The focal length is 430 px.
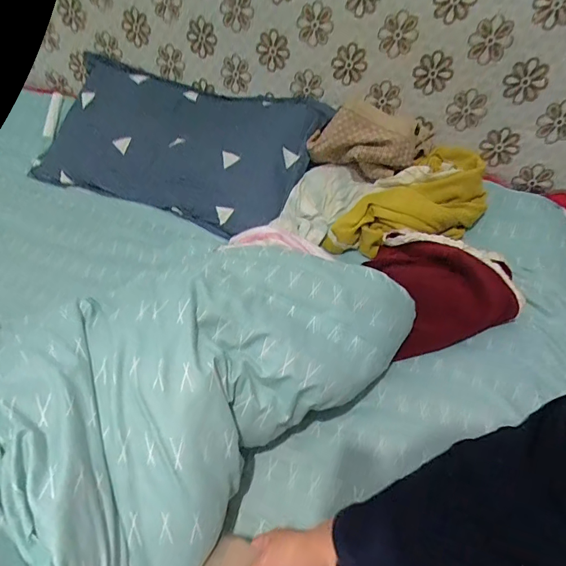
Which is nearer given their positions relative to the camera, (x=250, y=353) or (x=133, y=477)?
(x=133, y=477)

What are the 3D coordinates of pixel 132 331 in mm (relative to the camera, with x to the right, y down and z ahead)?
(-189, 60, 542)

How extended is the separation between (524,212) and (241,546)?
97.0cm

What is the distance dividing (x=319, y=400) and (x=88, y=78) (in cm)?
129.1

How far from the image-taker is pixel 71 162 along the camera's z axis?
47.06 inches

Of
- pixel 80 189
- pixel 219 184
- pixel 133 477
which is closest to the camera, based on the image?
pixel 133 477

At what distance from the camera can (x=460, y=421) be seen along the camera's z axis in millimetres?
710

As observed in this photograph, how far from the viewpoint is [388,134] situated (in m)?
0.967

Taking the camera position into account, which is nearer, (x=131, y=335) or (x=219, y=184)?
(x=131, y=335)

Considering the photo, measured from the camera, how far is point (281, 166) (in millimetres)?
1102

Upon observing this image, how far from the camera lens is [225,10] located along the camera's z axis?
1.121 metres

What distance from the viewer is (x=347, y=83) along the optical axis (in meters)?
1.112

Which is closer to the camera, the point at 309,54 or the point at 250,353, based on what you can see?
the point at 250,353

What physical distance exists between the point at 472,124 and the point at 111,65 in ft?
3.412

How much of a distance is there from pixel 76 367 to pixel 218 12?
101.0 centimetres

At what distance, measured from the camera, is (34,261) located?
100.8 cm

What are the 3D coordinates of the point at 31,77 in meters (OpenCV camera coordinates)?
(-0.818, -0.670, 1.409)

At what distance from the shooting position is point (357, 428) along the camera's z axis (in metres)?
0.707

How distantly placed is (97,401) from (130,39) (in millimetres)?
1132

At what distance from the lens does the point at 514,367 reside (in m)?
0.786

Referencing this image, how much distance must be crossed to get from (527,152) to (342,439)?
2.625ft

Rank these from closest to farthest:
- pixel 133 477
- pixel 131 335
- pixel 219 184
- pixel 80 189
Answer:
pixel 133 477 < pixel 131 335 < pixel 219 184 < pixel 80 189

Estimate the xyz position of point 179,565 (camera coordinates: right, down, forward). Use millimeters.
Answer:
(-120, 328, 502)
